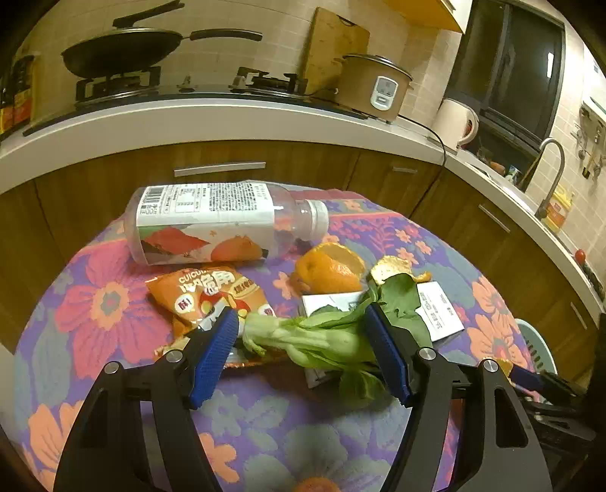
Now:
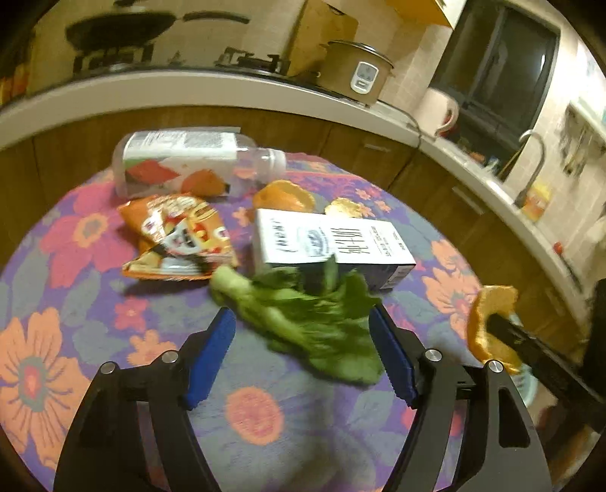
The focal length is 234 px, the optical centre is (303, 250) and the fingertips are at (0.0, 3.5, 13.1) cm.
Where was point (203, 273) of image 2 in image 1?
[252, 359]
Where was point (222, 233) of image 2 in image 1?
[268, 312]
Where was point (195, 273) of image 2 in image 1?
[243, 360]
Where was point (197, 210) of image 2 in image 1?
[237, 286]
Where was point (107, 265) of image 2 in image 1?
[136, 351]
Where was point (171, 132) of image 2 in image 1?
[190, 183]
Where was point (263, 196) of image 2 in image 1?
[308, 264]
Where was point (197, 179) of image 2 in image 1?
[230, 246]
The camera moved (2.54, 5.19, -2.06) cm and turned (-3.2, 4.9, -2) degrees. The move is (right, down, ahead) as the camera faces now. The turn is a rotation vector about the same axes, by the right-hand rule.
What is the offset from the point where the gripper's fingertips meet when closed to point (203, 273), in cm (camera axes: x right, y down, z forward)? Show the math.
In image 1: (252, 359)
Lens distortion: too large to triangulate
Depth ≈ 15.0 cm
Right of the camera ≈ -6.9 cm
Down from the camera ≈ 1.5 cm
Offset = (right, down, depth) - fingertips = (-6.9, 1.5, 15.0) - (0.0, 3.5, 13.1) = (-6.9, -2.0, 1.9) cm
If I closed now, would that point be between the fingertips? no
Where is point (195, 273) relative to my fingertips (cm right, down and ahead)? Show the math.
In image 1: (243, 360)
Lens distortion: too large to triangulate
Depth ≈ 14.7 cm
Right of the camera ≈ -7.3 cm
Down from the camera ≈ 1.6 cm
Offset = (right, down, depth) - fingertips = (-7.3, 1.6, 14.7) - (0.0, 3.5, 13.1) = (-7.3, -1.9, 1.6) cm
If I closed now, would that point be between the fingertips? no
